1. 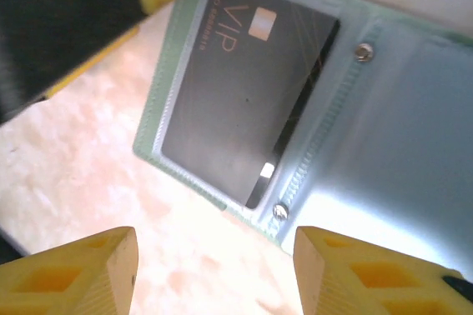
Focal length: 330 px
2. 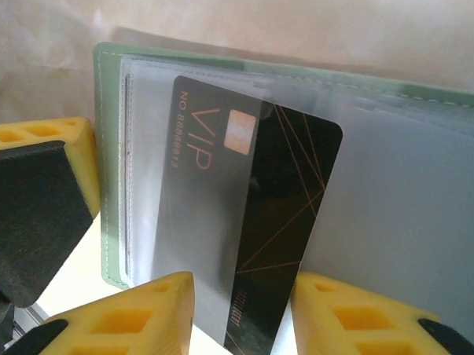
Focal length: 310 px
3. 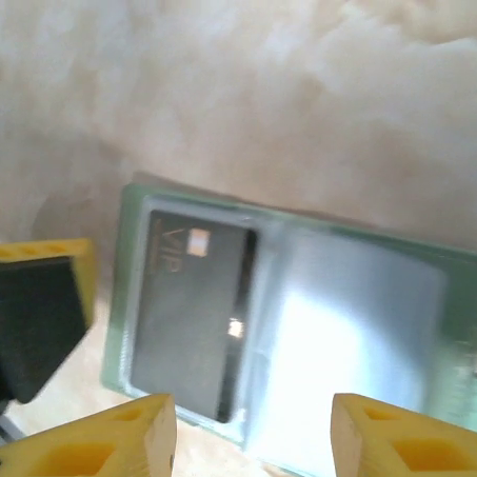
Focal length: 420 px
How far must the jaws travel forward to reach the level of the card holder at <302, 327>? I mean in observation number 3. 6.5 cm along the approach axis.
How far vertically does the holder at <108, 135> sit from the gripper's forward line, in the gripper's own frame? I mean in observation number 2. Moving 3.2 cm up aligns it.
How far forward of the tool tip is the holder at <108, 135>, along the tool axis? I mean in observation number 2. Approximately 4.6 cm.
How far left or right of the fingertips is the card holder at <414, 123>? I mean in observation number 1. That's 6.9 cm right.
